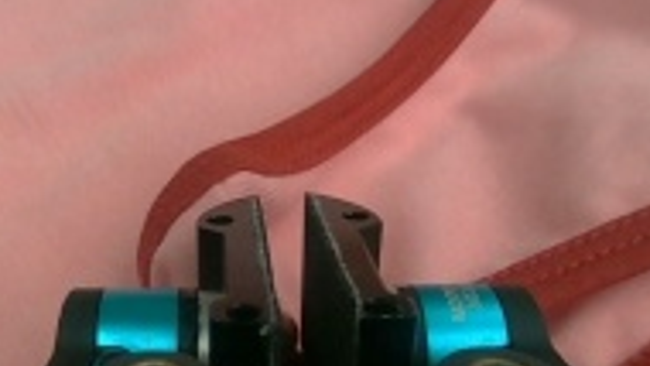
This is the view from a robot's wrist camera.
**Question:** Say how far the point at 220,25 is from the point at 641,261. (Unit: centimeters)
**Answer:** Looks like 10.1 cm.

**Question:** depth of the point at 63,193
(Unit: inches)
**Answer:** Estimated at 5.2 in.

